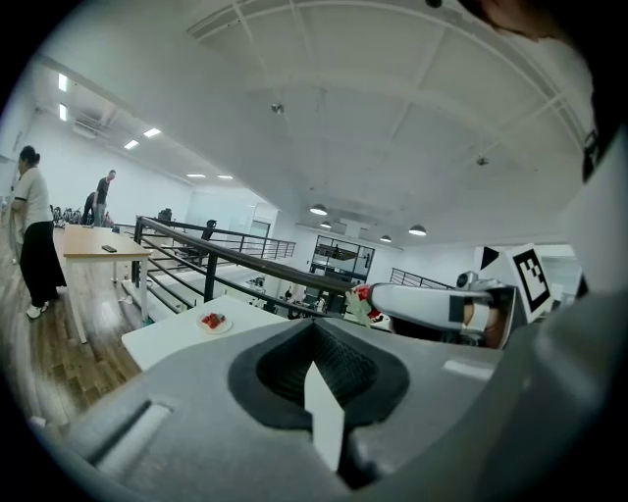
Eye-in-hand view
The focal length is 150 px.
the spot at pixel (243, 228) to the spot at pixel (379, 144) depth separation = 276 cm
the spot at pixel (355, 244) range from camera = 788 cm
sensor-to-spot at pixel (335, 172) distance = 402 cm
